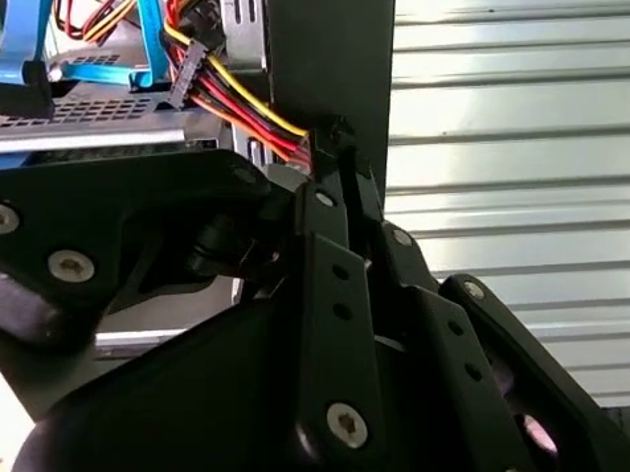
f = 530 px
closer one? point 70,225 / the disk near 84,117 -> Point 70,225
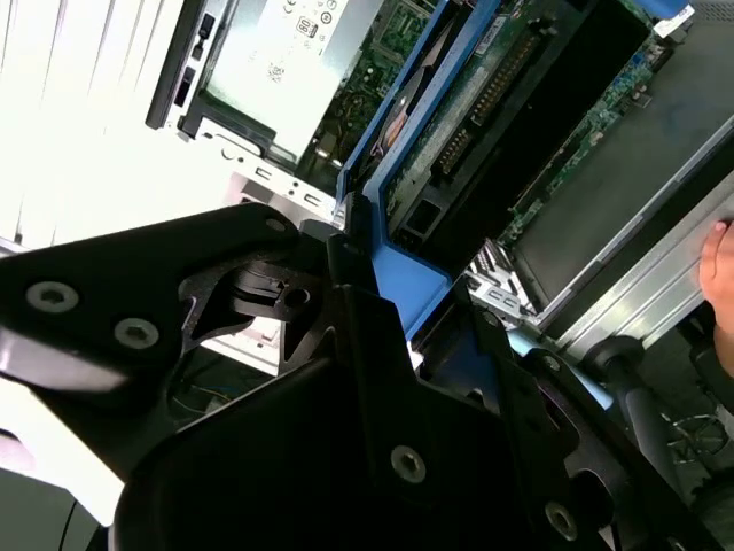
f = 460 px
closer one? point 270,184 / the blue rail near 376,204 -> The blue rail near 376,204
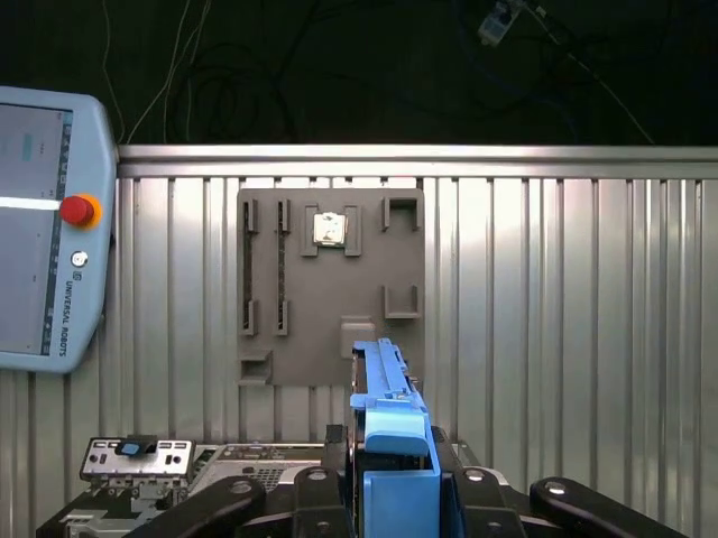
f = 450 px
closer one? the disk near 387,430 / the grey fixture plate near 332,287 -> The disk
